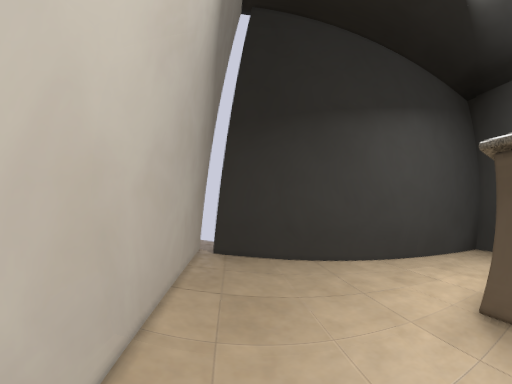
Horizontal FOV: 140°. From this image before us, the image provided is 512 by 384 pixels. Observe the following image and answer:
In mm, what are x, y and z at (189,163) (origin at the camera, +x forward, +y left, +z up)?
(962, 318, 136)

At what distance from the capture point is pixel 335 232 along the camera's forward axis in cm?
163.8

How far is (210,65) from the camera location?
1.01 m

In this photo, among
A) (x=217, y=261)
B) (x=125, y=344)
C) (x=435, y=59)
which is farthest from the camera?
(x=435, y=59)

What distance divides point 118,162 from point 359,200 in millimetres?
1787

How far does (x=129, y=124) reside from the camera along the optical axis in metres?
0.35

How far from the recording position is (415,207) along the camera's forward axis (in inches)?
69.47

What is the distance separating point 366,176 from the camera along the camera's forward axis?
1707 mm

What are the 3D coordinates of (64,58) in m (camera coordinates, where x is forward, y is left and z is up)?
(0.137, 0.229, 0.160)

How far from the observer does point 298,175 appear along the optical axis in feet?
5.36

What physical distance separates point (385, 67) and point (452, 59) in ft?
4.01

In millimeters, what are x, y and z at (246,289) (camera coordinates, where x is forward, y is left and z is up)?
(894, 44, -449)

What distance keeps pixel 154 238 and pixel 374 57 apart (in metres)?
2.75

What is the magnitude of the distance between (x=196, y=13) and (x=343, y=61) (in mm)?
1836

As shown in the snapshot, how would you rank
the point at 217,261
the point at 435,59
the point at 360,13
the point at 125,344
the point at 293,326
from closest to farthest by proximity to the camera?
the point at 125,344
the point at 293,326
the point at 217,261
the point at 360,13
the point at 435,59

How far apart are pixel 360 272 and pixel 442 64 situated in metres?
3.06

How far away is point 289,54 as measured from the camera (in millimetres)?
1709

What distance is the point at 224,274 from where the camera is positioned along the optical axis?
107.2 centimetres

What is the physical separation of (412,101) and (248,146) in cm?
210.1

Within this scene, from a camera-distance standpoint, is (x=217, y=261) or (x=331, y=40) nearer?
(x=217, y=261)

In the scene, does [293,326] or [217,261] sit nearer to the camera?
[293,326]

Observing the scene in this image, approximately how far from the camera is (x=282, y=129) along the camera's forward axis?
1.64m

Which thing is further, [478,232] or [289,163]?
[478,232]
